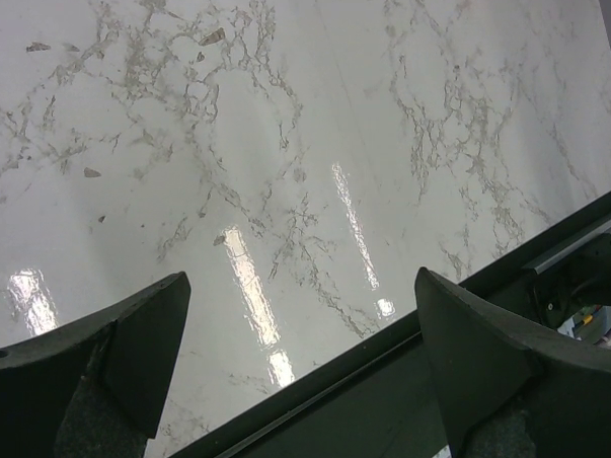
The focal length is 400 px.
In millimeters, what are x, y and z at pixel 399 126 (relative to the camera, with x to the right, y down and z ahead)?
(98, -107, 413)

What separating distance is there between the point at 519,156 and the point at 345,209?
0.274 metres

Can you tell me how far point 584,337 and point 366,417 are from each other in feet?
1.218

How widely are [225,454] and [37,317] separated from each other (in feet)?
0.576

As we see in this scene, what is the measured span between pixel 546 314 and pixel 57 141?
1.788 ft

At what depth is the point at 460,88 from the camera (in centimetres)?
45.8

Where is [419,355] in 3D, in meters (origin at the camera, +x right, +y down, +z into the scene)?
(0.118, 0.130, 0.406)

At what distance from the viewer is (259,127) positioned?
0.343 meters

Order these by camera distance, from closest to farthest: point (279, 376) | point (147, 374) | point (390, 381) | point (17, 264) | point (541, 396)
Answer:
1. point (541, 396)
2. point (147, 374)
3. point (17, 264)
4. point (279, 376)
5. point (390, 381)

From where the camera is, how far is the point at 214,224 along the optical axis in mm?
321

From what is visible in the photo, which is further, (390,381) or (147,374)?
(390,381)

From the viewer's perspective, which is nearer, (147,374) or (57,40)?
(147,374)

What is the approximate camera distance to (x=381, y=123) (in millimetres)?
403

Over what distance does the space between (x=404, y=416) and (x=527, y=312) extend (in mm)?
217

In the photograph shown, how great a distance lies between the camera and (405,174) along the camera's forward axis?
41.4cm

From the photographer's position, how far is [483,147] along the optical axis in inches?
18.56

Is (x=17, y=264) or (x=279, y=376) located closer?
(x=17, y=264)

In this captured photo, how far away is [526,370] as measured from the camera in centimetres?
7.5

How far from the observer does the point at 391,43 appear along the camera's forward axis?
0.415 metres

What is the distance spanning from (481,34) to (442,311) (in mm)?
478

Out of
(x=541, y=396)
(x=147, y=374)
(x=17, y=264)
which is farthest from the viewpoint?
(x=17, y=264)

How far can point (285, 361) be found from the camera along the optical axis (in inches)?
13.47

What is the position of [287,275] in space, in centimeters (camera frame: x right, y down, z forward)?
(-1.6, 4.0, 34.7)
